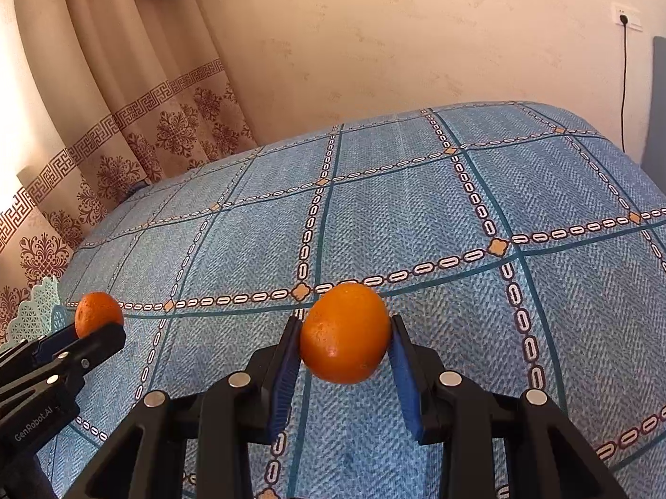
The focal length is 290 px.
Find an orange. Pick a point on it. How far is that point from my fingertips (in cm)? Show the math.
Where the fingertips would meet: pixel (347, 330), depth ≈ 12.9 cm
Orange: pixel (346, 331), depth ≈ 10.1 cm
Ahead = object depth - fingertip depth = 10.1 - 12.9 = -2.8 cm
Right of the fingertips ≈ -0.1 cm
Down from the fingertips ≈ -0.7 cm
Straight-line distance = √(ahead² + right² + down²) = √((-2.8)² + (-0.1)² + (-0.7)²) = 2.9 cm
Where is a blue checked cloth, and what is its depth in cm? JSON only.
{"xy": [525, 252], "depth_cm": 14.9}
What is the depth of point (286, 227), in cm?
24.0
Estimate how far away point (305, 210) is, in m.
0.25
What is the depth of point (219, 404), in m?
0.06
